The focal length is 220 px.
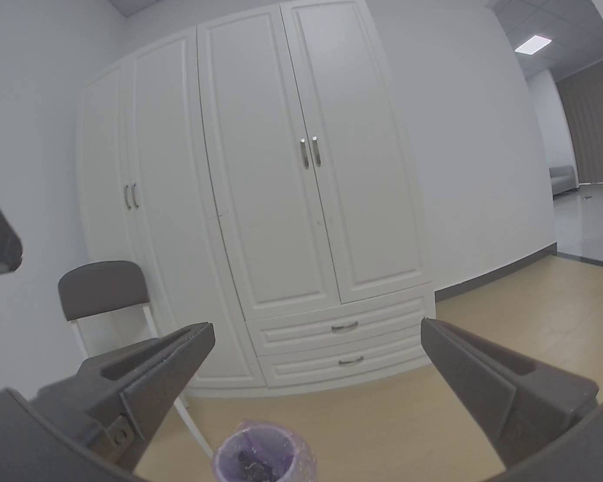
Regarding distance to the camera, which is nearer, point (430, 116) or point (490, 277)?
point (430, 116)

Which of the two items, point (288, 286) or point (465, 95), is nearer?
point (288, 286)

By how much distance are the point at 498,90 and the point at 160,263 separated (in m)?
2.498

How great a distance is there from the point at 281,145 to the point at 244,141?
14.6cm

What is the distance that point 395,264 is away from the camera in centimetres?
85.1

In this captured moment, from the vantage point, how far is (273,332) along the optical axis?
91.8 cm

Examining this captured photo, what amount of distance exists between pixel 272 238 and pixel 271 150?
1.090ft

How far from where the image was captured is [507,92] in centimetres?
113.5

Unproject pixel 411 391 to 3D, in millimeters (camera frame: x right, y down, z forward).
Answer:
(459, 662, 820)

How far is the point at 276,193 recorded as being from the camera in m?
0.824

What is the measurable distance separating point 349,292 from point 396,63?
4.878ft

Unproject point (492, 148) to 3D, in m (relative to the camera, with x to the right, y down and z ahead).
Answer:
(1.403, -0.642, 1.229)

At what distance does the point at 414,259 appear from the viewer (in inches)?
33.23

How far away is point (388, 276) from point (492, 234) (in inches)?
45.82

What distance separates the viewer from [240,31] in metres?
0.708

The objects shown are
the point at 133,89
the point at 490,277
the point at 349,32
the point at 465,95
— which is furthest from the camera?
the point at 490,277

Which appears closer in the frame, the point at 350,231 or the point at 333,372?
the point at 350,231

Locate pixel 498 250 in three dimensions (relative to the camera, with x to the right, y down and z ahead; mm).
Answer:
(1472, 117, 1354)

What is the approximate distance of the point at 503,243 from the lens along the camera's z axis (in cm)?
134.3

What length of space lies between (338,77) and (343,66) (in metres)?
0.058

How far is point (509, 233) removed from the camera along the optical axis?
4.361 ft

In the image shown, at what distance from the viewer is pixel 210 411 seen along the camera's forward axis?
0.928 metres

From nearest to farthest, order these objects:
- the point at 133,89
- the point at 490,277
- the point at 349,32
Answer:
the point at 349,32
the point at 133,89
the point at 490,277
